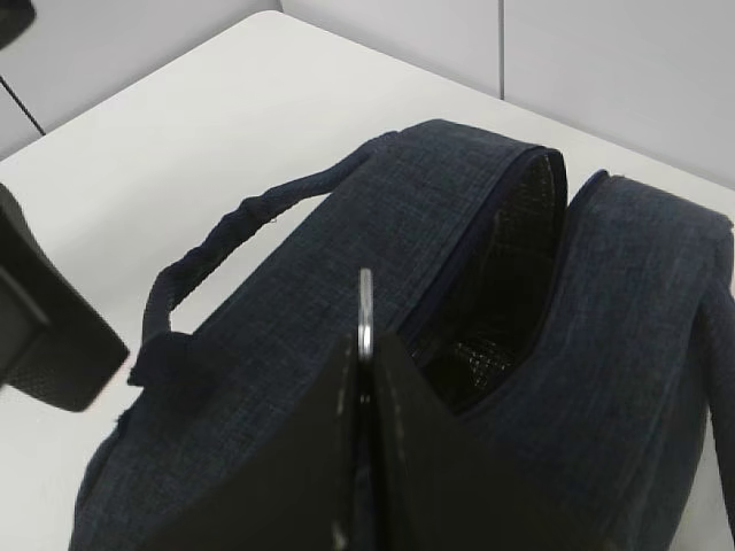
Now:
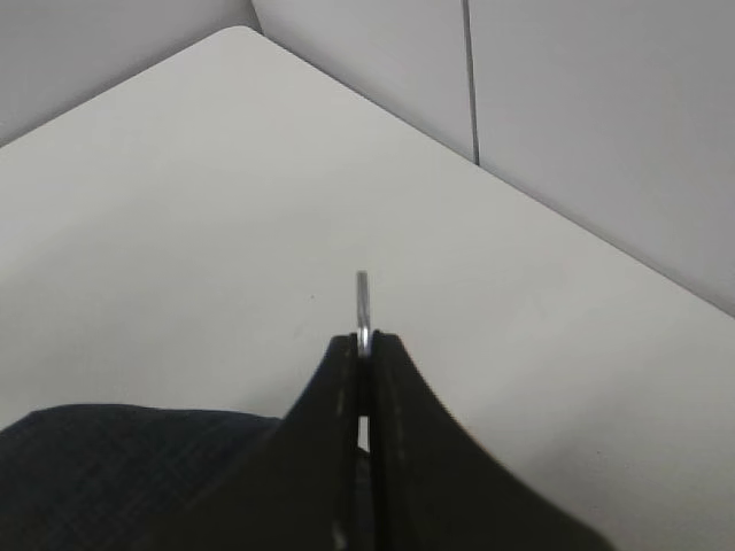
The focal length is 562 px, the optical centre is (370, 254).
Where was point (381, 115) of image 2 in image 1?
[414, 71]
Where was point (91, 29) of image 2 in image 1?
[144, 16]
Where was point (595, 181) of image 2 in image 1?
[604, 97]
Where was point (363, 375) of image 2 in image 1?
on the gripper
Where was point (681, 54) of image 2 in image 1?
out of view
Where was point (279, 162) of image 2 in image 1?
[335, 113]
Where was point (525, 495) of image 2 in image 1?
on the gripper
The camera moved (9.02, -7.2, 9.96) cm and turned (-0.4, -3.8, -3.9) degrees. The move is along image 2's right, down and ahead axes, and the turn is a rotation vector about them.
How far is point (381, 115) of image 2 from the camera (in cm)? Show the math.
In image 1: (414, 71)
Lens distortion: small
With the camera's turn undone = (414, 71) rotated by (0.4, 3.8, 3.9) degrees = (465, 70)
Shift in x = 465 - 381 = 84 px
Pixels from centre = 465 - 370 = 95 px
Depth = (focal length * move right - pixels from centre * move ahead) / shift = (562 * 9.02 - 95 * 9.96) / 84 = (5069.24 - 946.2) / 84 = 4123.04 / 84 = 49.1 cm
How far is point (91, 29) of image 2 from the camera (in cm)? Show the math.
In image 1: (144, 16)
Lens distortion: small
With the camera's turn undone = (144, 16) rotated by (0.4, 3.8, 3.9) degrees = (202, 4)
Shift in x = 202 - 91 = 111 px
Pixels from centre = 202 - 370 = -168 px
Depth = (focal length * move right - pixels from centre * move ahead) / shift = (562 * 9.02 - (-168) * 9.96) / 111 = (5069.24 - (-1673.28)) / 111 = 6742.52 / 111 = 60.7 cm
